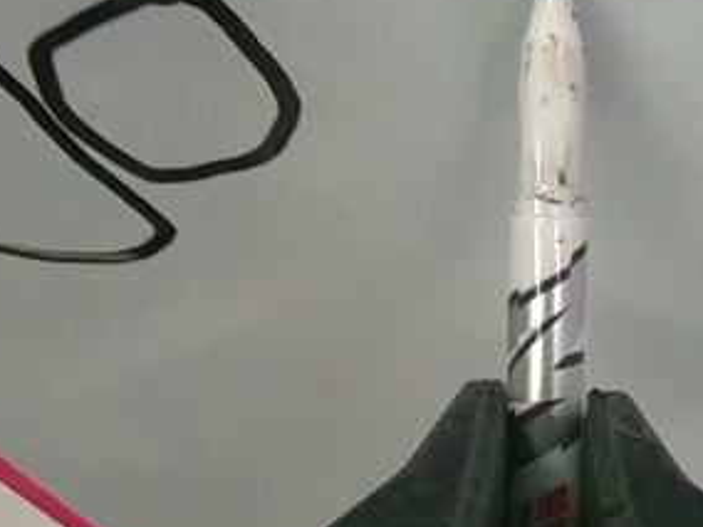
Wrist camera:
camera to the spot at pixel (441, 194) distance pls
About 18.8 centimeters.
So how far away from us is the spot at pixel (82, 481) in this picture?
The camera is 25.5 centimeters from the spot at pixel (82, 481).
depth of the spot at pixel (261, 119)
Roughly 18.0 centimeters from the viewpoint.
